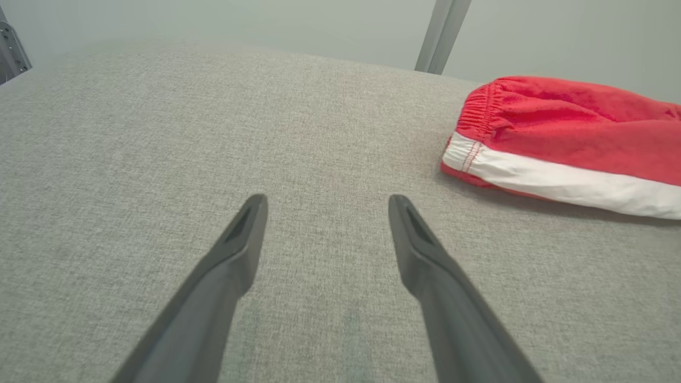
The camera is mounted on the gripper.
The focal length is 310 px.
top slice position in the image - Top slice not found
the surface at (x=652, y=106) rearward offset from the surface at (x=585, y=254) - 0.056 m
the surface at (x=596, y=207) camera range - 0.208 m
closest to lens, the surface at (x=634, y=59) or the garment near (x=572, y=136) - The garment near (x=572, y=136)
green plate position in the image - Not in the image
